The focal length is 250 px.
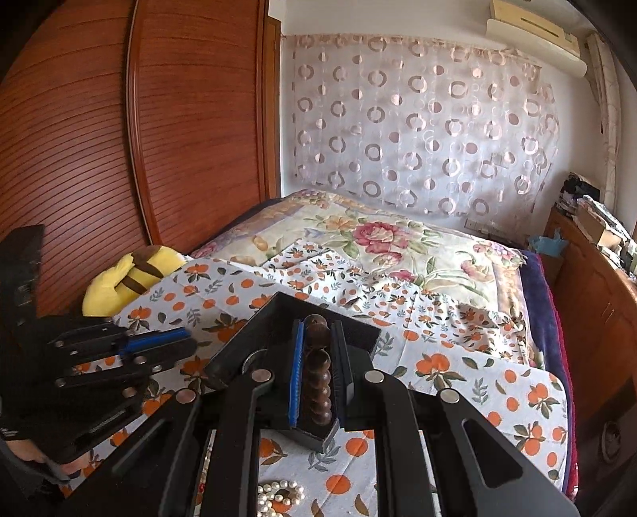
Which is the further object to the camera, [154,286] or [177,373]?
[154,286]

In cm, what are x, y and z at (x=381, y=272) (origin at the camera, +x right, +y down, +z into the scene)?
(23.4, 1.4, 87.4)

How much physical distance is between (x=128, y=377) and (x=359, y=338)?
20.9 cm

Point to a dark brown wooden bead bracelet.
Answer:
[319,370]

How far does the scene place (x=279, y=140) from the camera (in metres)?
2.022

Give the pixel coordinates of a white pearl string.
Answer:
(279, 493)

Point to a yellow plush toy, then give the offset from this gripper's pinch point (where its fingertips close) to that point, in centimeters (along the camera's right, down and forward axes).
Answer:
(131, 275), offset (-47.8, -2.0, 37.0)

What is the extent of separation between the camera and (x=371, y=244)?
3.405ft

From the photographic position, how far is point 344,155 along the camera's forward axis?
193.2 centimetres

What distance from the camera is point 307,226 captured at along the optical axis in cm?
112.0

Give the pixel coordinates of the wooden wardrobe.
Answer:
[80,139]

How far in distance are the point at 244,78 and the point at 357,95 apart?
1.087m

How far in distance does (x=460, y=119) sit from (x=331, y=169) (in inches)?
47.29

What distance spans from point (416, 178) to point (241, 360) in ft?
6.371

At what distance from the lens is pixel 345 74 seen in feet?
4.984

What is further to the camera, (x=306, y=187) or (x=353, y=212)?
(x=306, y=187)

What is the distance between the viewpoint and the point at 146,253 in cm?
52.5

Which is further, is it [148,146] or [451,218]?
[451,218]

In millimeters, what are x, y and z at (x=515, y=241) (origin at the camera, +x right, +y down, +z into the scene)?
(1627, -217, 1522)

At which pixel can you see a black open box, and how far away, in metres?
[247, 334], 0.243 metres

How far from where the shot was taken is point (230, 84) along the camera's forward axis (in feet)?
2.723

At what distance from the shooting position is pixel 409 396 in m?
0.067
